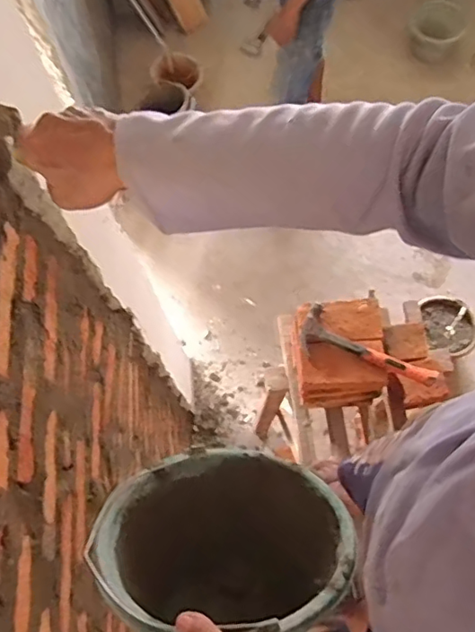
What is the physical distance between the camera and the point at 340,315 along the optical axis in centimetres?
126.4

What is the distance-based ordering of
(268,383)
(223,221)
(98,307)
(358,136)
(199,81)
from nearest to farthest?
(358,136) → (223,221) → (98,307) → (268,383) → (199,81)

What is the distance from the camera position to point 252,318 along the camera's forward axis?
2438 mm

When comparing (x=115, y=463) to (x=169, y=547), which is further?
(x=115, y=463)

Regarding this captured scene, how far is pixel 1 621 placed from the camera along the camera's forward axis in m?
0.52

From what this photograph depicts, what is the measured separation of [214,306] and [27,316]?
1.72m

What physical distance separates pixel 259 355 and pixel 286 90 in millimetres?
1028

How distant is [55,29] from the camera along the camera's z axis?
5.524 feet

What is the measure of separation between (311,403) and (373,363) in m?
0.19

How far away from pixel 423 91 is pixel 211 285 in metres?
1.35

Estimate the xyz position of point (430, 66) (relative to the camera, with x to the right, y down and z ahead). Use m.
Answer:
(0.898, -1.161, 2.569)

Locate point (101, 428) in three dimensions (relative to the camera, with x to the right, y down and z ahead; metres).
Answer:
(-0.233, 0.192, 0.950)

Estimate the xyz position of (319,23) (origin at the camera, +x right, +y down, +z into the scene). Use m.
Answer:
(0.267, -0.955, 1.805)

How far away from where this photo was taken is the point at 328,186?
0.40 meters

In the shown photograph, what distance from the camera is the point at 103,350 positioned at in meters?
1.00

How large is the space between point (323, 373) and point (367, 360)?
101 millimetres

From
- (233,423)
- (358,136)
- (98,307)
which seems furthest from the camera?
(233,423)

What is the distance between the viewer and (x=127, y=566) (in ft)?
2.27

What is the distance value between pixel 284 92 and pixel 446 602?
193.2cm

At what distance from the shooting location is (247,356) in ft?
7.52

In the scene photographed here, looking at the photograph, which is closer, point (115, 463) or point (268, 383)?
point (115, 463)

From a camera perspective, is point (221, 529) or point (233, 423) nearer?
point (221, 529)

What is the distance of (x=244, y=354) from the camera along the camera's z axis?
2296 millimetres
